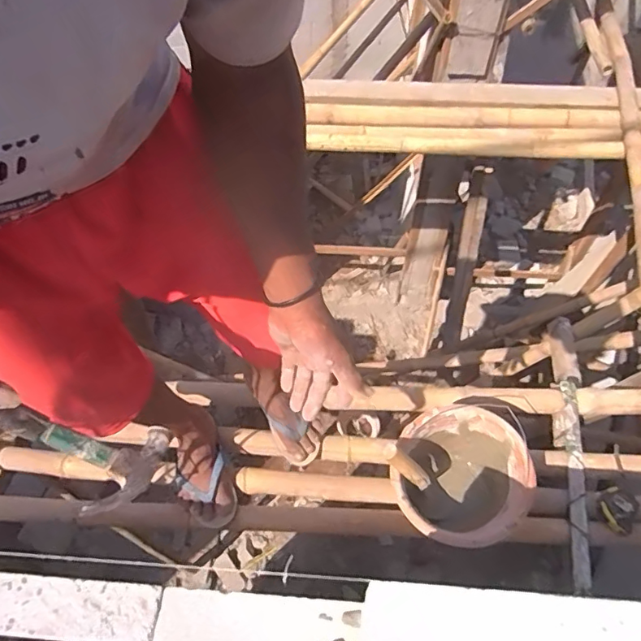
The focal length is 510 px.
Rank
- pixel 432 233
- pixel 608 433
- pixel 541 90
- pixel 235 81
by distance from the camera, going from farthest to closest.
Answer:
pixel 432 233
pixel 608 433
pixel 541 90
pixel 235 81

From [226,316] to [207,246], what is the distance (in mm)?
135

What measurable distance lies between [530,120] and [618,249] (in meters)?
0.638

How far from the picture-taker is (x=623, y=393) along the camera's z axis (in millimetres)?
1154

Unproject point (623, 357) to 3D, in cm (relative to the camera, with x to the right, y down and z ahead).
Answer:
(127.1, 15.8, 215.7)

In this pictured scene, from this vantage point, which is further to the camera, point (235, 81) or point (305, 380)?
point (305, 380)

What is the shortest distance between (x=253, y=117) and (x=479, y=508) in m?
0.861

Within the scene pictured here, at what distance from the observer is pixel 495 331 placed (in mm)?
2514

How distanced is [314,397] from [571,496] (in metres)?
0.717

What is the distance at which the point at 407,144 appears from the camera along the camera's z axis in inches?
69.01

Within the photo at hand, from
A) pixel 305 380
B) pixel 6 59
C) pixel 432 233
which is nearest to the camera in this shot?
pixel 6 59

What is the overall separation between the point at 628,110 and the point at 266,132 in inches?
68.38

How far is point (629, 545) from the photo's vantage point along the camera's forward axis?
1080 millimetres

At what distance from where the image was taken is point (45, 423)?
17.10 inches

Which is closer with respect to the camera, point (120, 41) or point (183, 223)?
point (120, 41)

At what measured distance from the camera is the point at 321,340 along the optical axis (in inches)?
20.38

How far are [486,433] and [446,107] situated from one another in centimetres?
127.9

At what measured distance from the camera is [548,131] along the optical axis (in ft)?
5.742

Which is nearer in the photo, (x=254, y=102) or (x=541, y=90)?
(x=254, y=102)

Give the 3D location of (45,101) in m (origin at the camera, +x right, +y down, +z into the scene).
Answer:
(-0.135, -0.107, 0.247)

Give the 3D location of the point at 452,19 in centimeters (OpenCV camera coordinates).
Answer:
(49.4, -112.4, 192.0)

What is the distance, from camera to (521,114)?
6.002ft

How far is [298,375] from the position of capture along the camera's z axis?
601 millimetres
